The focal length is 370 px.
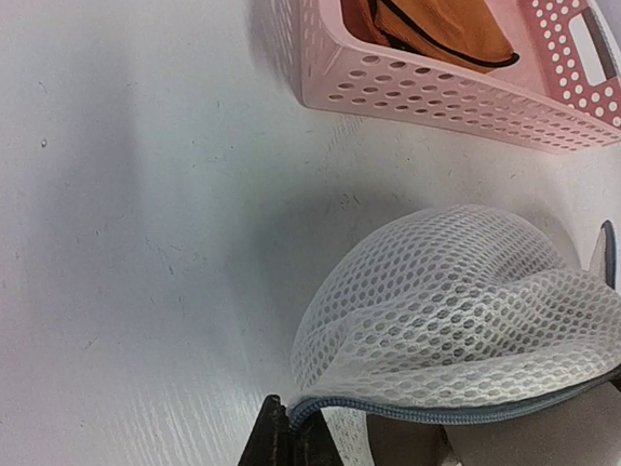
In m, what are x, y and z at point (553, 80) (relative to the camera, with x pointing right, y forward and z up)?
(0.250, 0.299, 0.152)

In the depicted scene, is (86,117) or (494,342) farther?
(86,117)

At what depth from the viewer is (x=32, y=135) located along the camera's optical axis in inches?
6.72

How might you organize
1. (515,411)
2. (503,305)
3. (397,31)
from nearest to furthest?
1. (515,411)
2. (503,305)
3. (397,31)

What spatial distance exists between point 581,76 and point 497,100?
17.9 centimetres

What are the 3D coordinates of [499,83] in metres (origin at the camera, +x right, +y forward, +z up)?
(0.104, 0.172, 0.080)

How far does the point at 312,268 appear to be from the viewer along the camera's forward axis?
21.3 centimetres

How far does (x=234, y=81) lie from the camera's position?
0.695 feet

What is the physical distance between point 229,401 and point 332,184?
0.462 feet

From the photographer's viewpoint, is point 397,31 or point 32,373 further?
point 397,31

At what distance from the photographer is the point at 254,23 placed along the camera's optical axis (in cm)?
22.1

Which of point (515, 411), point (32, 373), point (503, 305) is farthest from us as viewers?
point (32, 373)

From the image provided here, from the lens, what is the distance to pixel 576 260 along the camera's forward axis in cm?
29.0

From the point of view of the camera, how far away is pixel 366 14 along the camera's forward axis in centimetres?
19.9

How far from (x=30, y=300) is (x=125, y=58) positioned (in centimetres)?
15.6

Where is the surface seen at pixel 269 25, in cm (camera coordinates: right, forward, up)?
(-2.7, 22.4, 14.1)

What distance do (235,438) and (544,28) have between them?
1.503 ft

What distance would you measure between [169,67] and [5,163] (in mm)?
118

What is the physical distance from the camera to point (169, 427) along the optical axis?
17.7 centimetres

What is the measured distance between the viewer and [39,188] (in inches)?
6.70

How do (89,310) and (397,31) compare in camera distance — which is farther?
(397,31)

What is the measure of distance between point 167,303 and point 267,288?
0.183 ft

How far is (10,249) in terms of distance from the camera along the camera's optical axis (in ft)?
0.528
